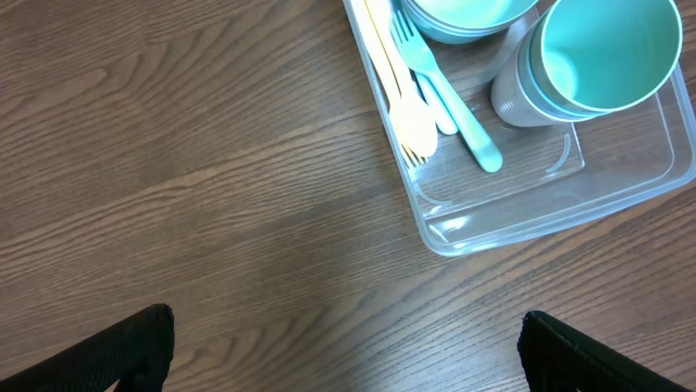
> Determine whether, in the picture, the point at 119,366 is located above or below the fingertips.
Below.
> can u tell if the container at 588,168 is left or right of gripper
Right.
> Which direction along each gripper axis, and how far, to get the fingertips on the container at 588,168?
Right: 214 millimetres, down: 42 millimetres, forward: 223 millimetres.
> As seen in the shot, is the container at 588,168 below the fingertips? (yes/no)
No.
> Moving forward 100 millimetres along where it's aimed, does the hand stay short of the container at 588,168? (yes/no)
Yes.
